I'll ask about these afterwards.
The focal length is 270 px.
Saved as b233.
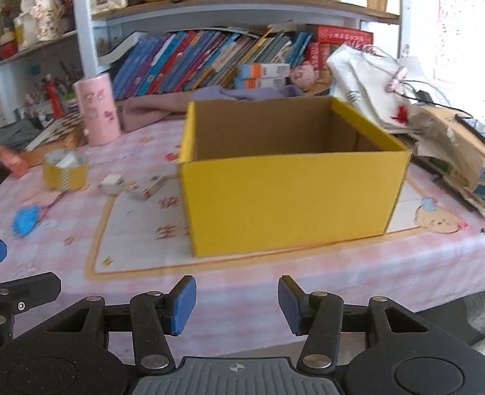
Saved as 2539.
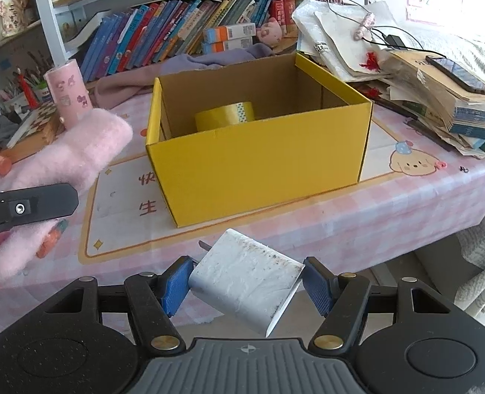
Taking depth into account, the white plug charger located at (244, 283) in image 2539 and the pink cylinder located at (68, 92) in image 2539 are 24 inches apart.
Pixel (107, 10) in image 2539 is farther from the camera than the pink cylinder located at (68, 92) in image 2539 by 5 inches.
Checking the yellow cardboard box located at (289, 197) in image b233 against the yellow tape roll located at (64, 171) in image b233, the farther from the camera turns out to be the yellow tape roll.
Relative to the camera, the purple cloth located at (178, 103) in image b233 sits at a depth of 26 inches.
